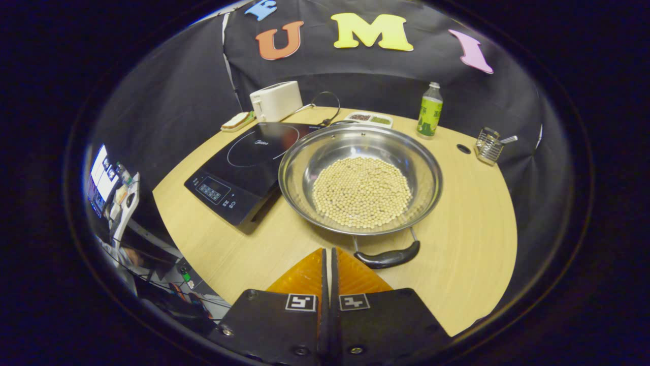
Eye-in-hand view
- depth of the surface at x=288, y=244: 24.2 cm
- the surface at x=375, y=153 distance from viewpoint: 33.8 cm
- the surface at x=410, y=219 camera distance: 20.6 cm
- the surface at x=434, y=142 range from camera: 41.6 cm
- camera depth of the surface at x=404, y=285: 17.3 cm
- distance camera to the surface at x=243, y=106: 88.9 cm
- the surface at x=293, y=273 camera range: 9.8 cm
